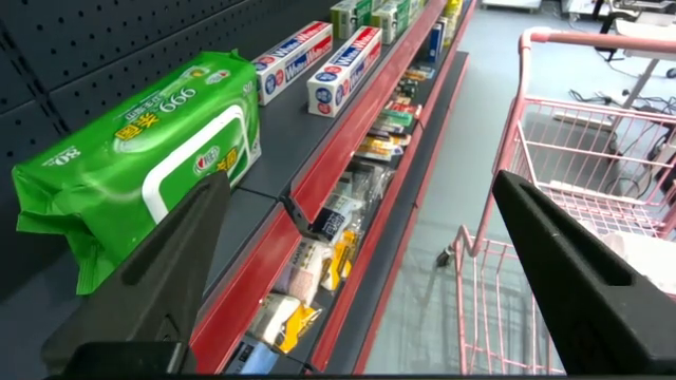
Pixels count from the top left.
farther from camera: the spot at [579, 96] than the spot at [326, 86]? yes
How distant is the spot at [622, 72] from the spot at [579, 96]? [centimeters] A rough figure will do. 59
Judge whether the spot at [316, 349] lies more than 40 cm away from the camera. yes
Give the depth of the spot at [622, 72] relative to the camera. [centimeters] A rough figure will do. 247
Camera-to-spot at [248, 251] range? [centimeters] A rough figure will do. 29
How far away does the spot at [136, 65] sit from the point where this was shot? [centimeters] A rough figure will do. 50
Using depth, how far is the spot at [136, 65] from the spot at [316, 349]? [centimeters] A rough figure will do. 55
